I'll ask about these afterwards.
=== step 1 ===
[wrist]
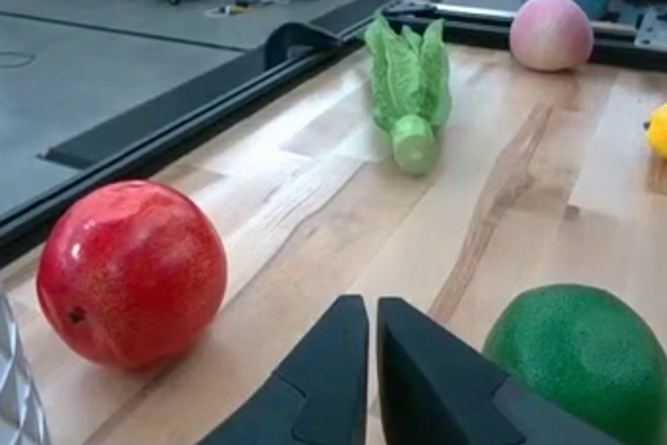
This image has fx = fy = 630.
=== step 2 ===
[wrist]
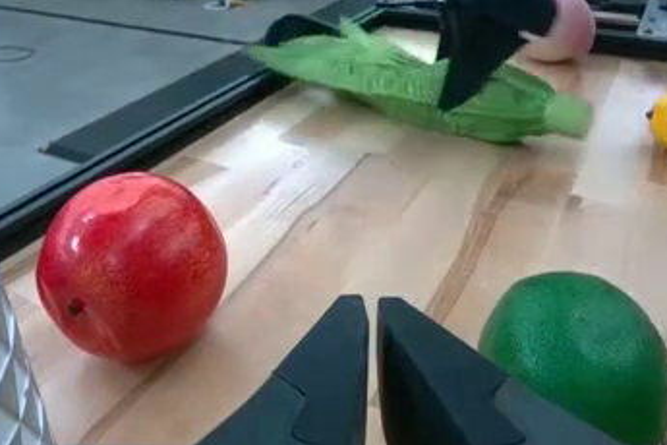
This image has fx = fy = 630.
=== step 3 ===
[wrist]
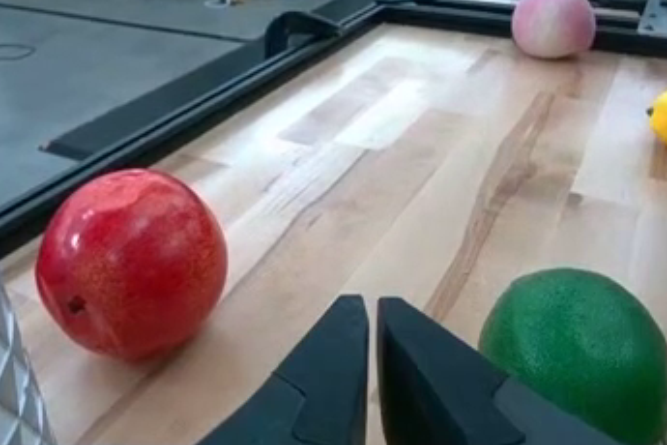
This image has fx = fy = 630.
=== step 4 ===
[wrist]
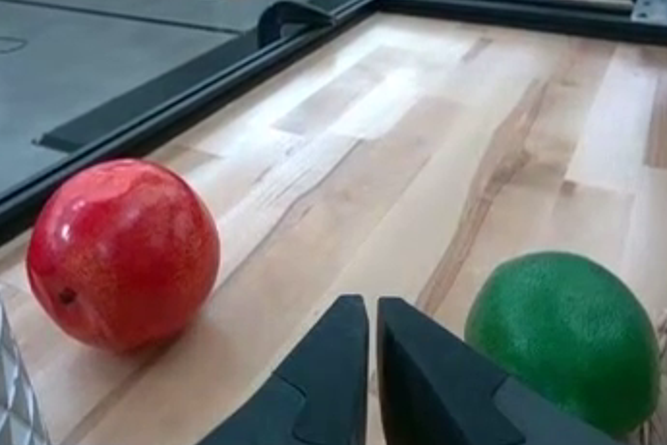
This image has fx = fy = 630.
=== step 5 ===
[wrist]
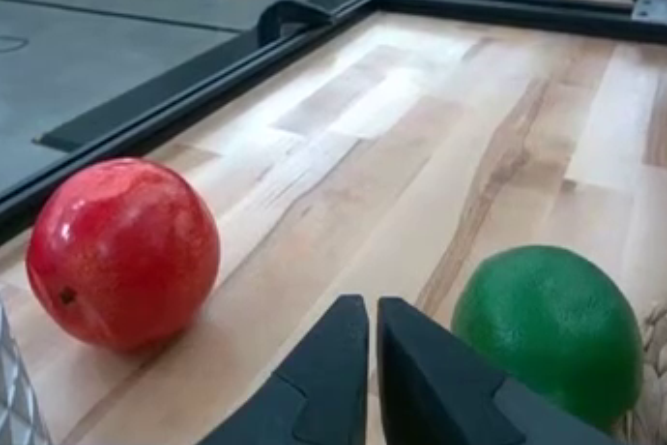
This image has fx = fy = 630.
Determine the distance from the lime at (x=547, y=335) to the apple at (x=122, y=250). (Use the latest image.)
161 mm.
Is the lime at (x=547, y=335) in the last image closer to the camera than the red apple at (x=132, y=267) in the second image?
Yep.
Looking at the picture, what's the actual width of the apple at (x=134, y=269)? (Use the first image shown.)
77 mm.
